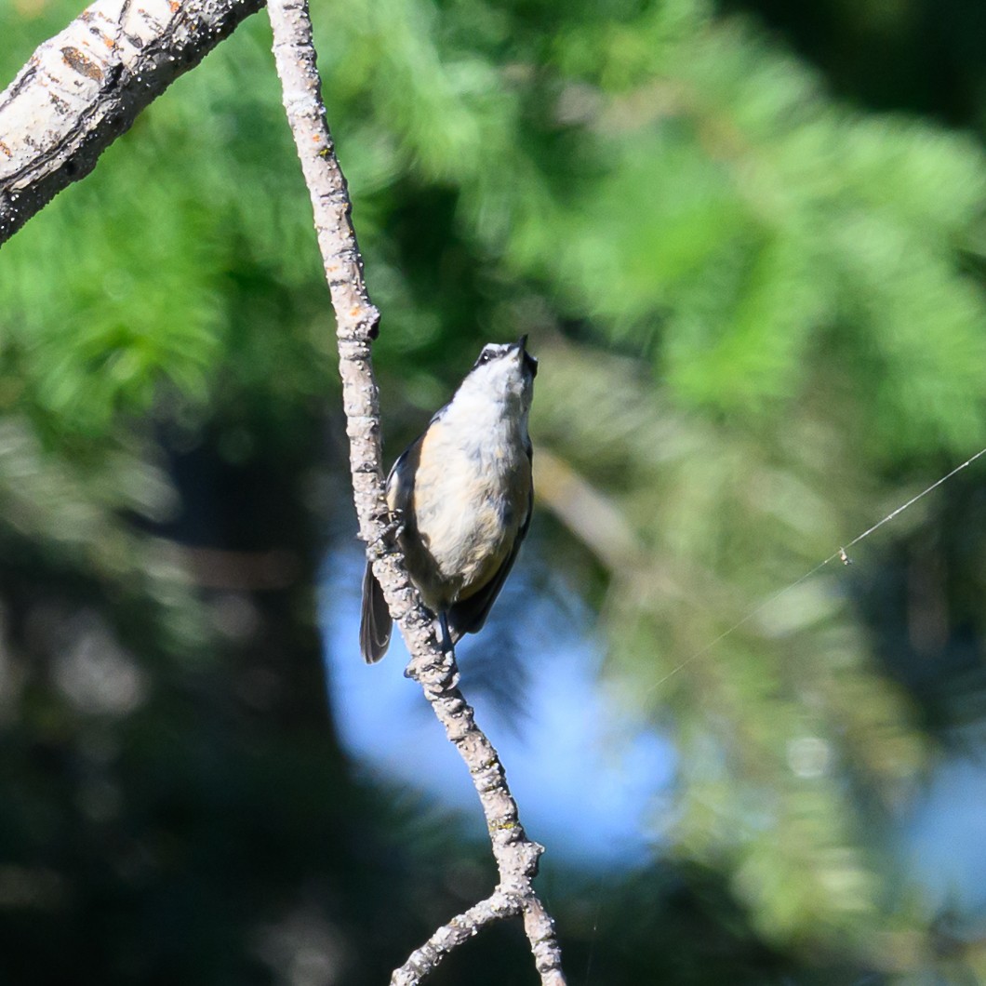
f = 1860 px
At what distance from the camera does the small bird located at [460, 501] appear?
[a] 270 mm
[b] 1012 mm
[c] 523 mm
=> [c] 523 mm
Work out how far the small bird located at [460, 501] is from the spot at pixel [255, 233].
[a] 109 mm
[b] 221 mm
=> [a] 109 mm
How far off is the spot at pixel [792, 822] from whoever took this picture?
[a] 1002 mm
[b] 231 mm
[c] 481 mm
[d] 111 mm
=> [c] 481 mm
Is the spot at pixel [563, 490] at less than 300 mm from the camera?
[a] Yes
[b] No
=> [b] No
What's the camera depth reading for the spot at pixel [255, 233]?
[a] 451 mm
[b] 786 mm
=> [a] 451 mm
Is the spot at pixel [620, 529] less than 400 mm out from the lens?
[a] Yes
[b] No
=> [b] No
